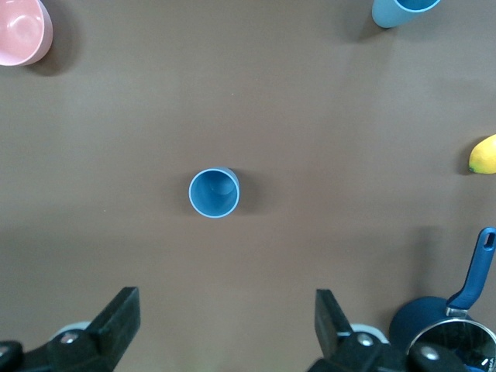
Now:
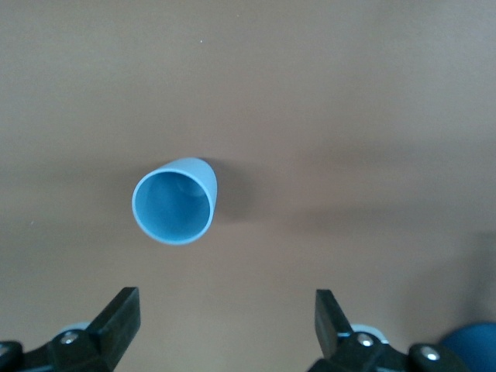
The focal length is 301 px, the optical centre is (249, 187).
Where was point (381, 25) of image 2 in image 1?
[346, 88]
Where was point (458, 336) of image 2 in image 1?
[409, 307]
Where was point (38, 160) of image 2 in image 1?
[116, 166]
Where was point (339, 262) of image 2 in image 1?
[321, 246]
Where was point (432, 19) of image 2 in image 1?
[377, 86]
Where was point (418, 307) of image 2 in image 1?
[379, 284]
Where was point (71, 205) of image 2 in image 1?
[134, 198]
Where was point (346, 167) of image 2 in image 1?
[325, 178]
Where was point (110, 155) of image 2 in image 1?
[166, 164]
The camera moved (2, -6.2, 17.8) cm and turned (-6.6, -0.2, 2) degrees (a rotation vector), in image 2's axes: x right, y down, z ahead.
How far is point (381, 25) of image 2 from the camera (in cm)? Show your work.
Match in image 1: (346, 88)
Lens distortion: small
With the camera's turn undone = (346, 88) rotated by (6.6, 0.2, -2) degrees = (347, 44)
Disparity in x = 347 - 381 = -34 px
Pixels from centre = 347 - 249 = 98 px
Depth = (focal length * move right - pixels from centre * move ahead) / disparity = (301 * 2 - 98 * 17.8) / (-34) = (602 - 1744.4) / (-34) = -1142.4 / (-34) = 33.6 cm
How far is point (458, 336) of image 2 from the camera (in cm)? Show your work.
Match in image 1: (409, 307)
Lens distortion: small
With the camera's turn undone = (409, 307) rotated by (6.6, 0.2, -2) degrees = (408, 263)
Disparity in y = 263 - 336 = -73 px
Pixels from centre = 263 - 187 = 76 px
Depth = (focal length * move down - pixels from centre * move ahead) / disparity = (301 * (-6.2) - 76 * 17.8) / (-73) = (-1866.2 - 1352.8) / (-73) = -3219 / (-73) = 44.1 cm
